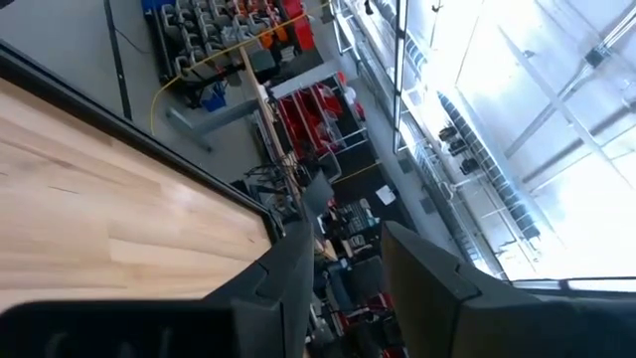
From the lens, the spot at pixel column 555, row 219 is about 3.58 m away.
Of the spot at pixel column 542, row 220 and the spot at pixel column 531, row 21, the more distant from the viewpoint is the spot at pixel column 542, row 220.
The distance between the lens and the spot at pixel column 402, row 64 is 4.79 m.
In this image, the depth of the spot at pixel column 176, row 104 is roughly 2.99 m.
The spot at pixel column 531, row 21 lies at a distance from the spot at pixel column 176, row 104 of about 3.37 m.
